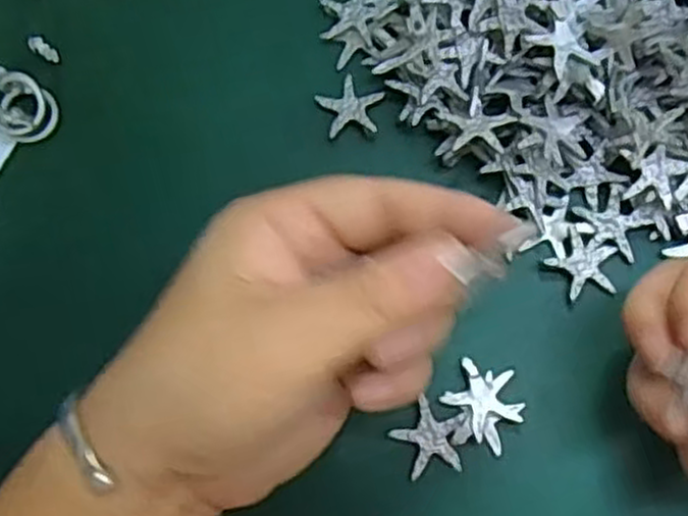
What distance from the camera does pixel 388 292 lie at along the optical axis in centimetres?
20.4

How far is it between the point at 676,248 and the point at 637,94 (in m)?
0.064

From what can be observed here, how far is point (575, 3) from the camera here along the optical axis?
30.7cm

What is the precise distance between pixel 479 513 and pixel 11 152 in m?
0.230

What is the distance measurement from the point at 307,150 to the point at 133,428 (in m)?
0.149

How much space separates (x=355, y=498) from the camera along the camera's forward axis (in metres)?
0.285

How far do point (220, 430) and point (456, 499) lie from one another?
118 mm

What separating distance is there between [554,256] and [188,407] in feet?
0.543

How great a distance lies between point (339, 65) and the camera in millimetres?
327

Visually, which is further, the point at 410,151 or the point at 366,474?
the point at 410,151

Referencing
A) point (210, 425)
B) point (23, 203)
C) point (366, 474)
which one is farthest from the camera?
point (23, 203)

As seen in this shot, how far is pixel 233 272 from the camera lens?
8.25 inches

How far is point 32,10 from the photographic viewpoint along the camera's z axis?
33.6 cm

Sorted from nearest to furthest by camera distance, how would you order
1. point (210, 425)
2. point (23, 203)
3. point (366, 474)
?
1. point (210, 425)
2. point (366, 474)
3. point (23, 203)

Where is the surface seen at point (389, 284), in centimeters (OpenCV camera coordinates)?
(1.2, 0.7, 20.4)

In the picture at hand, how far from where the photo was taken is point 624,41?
0.300 metres

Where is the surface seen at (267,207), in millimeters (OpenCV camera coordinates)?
(-21, -14, 217)

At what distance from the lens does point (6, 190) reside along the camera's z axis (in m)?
0.317

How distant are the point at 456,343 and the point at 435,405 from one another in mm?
24

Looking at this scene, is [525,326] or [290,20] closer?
[525,326]

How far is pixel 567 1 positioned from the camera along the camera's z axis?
302 mm

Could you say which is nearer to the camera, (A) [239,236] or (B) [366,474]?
(A) [239,236]

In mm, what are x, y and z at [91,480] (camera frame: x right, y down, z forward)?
(-65, 58, 207)
